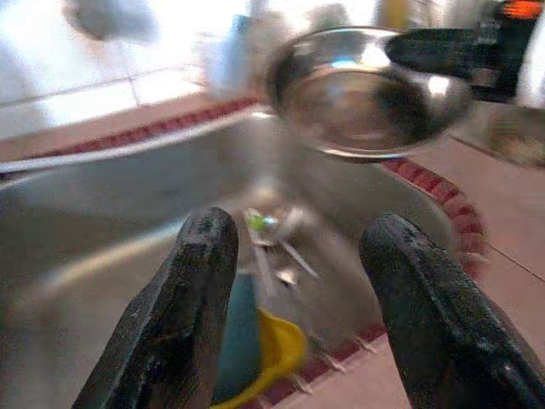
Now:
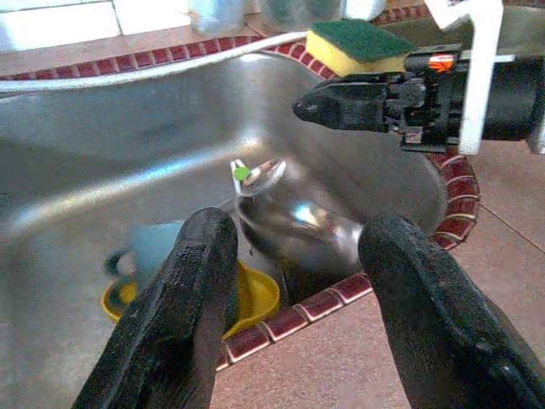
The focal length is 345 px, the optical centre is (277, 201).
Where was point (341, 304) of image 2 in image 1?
[363, 350]
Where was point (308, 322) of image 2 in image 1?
[333, 369]
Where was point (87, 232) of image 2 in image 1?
[111, 290]
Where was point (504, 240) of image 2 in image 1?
[515, 277]
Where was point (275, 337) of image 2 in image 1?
[303, 386]
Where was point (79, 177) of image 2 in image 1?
[103, 237]
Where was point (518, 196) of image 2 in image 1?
[524, 232]
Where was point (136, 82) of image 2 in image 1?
[154, 147]
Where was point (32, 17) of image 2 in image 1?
[63, 98]
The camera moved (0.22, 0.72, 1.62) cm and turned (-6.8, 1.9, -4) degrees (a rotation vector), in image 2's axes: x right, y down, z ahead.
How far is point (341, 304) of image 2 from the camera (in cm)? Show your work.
In image 1: (363, 350)
Lens distortion: small
With the camera's turn undone = (363, 350) rotated by (6.8, -1.9, 4) degrees = (339, 308)
Parallax in y = 308 − 304 = 4 px, too small to triangulate
Depth by eye ≈ 16.2 cm
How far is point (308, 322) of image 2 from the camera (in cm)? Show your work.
In image 1: (333, 369)
Lens distortion: small
With the camera's turn undone = (333, 369) rotated by (6.8, -1.9, 4) degrees = (309, 323)
Parallax in x = 309 − 308 = 1 px, too small to triangulate
Depth by eye ≈ 15.5 cm
